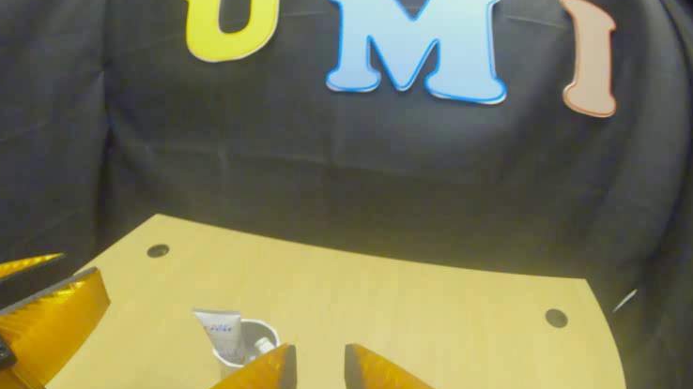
Checking: how far is the spot at (495, 216) from my camera right now? [meters] 0.516 m.
The spot at (260, 81) is how far from the spot at (495, 216)? [meters] 0.513 m.
What's the range from the camera to the spot at (254, 228)? [meters] 0.665 m.
What's the camera's distance to the spot at (115, 98)? [meters] 0.610 m.
